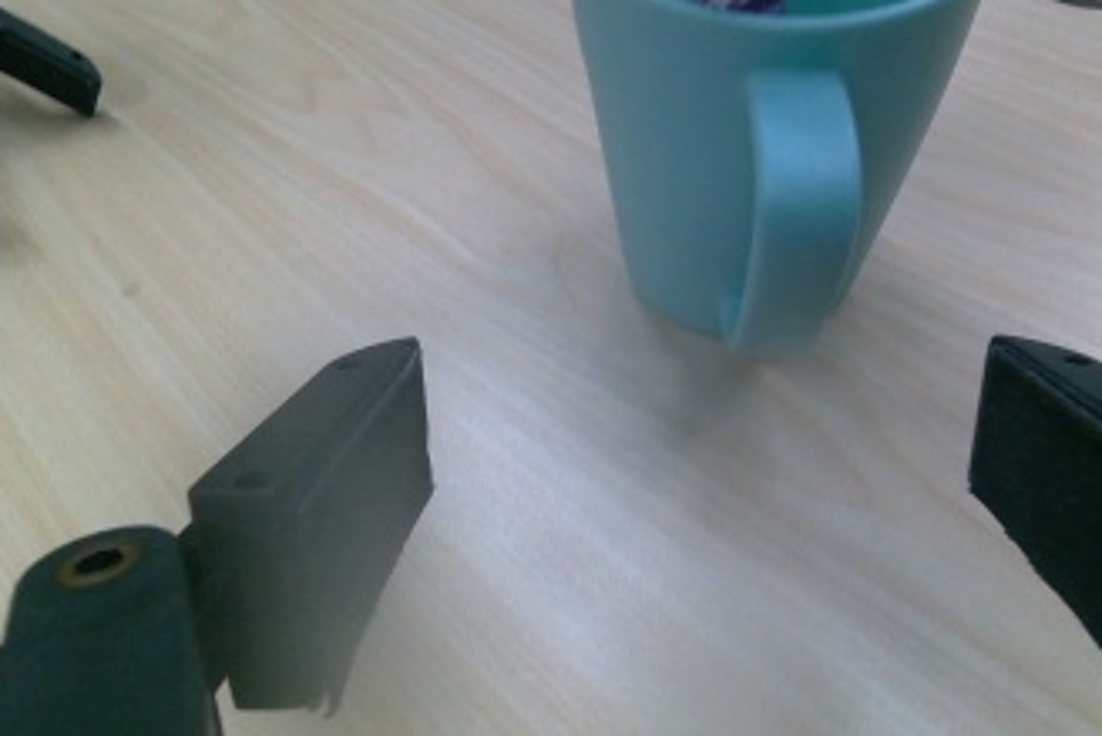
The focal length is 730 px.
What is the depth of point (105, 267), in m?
0.229
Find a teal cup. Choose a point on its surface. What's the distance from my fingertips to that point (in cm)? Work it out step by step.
Where the fingertips would meet: pixel (694, 374), depth: about 11.2 cm
Teal cup: pixel (764, 109), depth: about 12.1 cm
Forward = object depth - fingertip depth = 12.1 - 11.2 = 0.9 cm
Right of the fingertips: about 1.2 cm
Down from the fingertips: about -4.3 cm
Distance = sqrt(forward^2 + right^2 + down^2) = sqrt(0.9^2 + 1.2^2 + (-4.3)^2) = 4.6 cm
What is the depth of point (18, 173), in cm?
26.0
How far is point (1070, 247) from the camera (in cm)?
22.5
